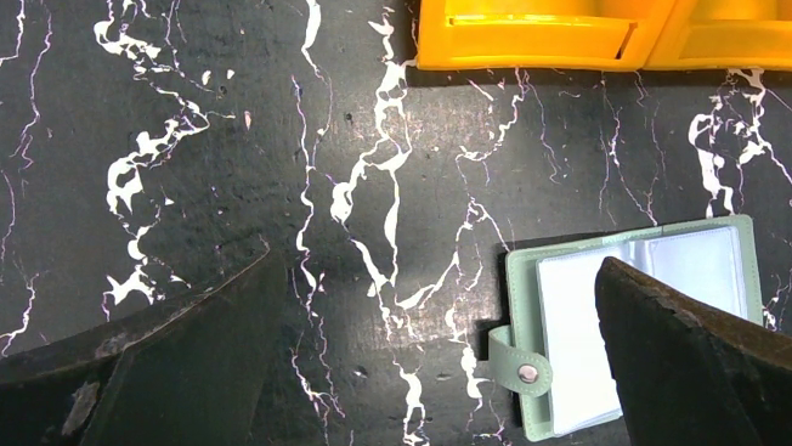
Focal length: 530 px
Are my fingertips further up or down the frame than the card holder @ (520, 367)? up
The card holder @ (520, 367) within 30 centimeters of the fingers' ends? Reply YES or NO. YES
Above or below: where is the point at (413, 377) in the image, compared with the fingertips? below
